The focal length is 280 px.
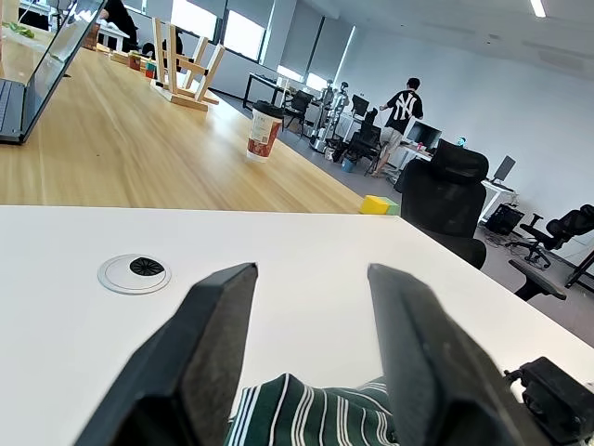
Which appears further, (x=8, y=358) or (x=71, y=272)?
(x=71, y=272)

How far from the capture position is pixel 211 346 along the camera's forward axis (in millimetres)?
63

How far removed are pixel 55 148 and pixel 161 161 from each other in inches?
5.68

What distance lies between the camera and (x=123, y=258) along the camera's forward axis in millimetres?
282

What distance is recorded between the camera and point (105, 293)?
24.4 centimetres

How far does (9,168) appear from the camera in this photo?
13.20 inches

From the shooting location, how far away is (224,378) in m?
0.07

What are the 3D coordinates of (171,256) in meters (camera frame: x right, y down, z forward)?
(-0.146, 0.016, 0.310)

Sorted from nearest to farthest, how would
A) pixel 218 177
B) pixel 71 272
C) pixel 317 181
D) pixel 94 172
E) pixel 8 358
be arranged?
pixel 8 358
pixel 71 272
pixel 94 172
pixel 218 177
pixel 317 181

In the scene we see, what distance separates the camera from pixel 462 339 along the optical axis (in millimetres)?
62

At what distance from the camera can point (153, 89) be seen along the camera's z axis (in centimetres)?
93.4

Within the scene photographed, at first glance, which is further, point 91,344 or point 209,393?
point 91,344

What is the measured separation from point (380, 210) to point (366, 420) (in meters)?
0.56

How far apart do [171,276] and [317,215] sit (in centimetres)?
32.8

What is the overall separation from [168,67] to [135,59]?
0.35 meters

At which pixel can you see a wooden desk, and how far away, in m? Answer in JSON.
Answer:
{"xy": [139, 139], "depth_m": 0.537}

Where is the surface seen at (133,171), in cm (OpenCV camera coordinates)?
(-26.2, -10.9, 43.3)

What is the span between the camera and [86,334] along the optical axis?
0.21 metres
